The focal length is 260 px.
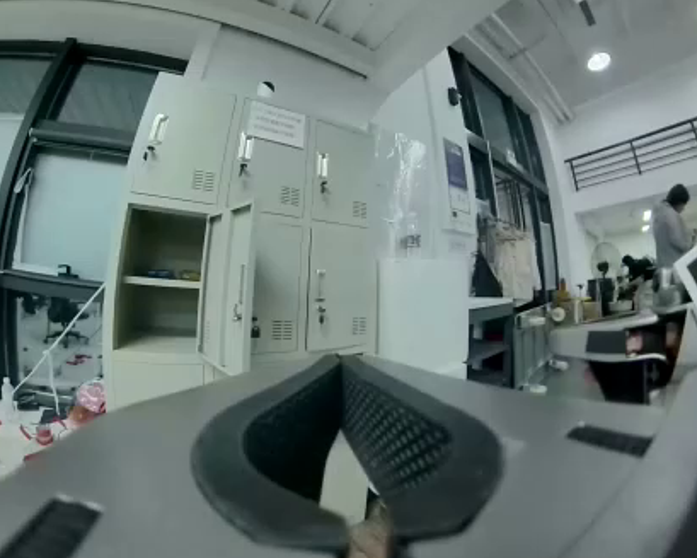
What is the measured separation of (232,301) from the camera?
0.600m

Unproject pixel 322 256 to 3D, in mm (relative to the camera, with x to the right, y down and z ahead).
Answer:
(-90, -77, 904)

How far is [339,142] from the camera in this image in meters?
0.948

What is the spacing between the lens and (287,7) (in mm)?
1095

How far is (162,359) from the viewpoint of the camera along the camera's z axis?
2.101ft

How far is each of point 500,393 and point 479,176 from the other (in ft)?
11.959

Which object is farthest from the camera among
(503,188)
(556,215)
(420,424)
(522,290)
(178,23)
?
(556,215)

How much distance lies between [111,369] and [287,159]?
86.8cm

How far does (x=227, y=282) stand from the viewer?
62.5cm

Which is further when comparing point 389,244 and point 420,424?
point 389,244

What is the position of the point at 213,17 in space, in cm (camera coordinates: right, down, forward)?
(-82.7, -155.9, 95.8)

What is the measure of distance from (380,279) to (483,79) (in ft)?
15.813

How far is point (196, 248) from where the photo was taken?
1.007 m

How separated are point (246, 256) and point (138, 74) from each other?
186.1 centimetres

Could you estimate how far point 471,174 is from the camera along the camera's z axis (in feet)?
7.314

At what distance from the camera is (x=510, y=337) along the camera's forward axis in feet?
5.698

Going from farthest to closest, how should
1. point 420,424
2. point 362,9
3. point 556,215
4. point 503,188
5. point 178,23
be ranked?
point 556,215 > point 503,188 > point 362,9 > point 178,23 > point 420,424

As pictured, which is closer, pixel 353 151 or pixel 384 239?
pixel 353 151

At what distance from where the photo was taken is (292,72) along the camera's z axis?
4.246 ft

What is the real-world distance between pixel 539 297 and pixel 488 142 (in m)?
2.141

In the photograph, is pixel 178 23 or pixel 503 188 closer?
pixel 178 23

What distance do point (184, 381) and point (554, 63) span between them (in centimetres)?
660.9

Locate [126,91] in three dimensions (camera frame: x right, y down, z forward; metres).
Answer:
(-1.484, -1.179, 1.077)
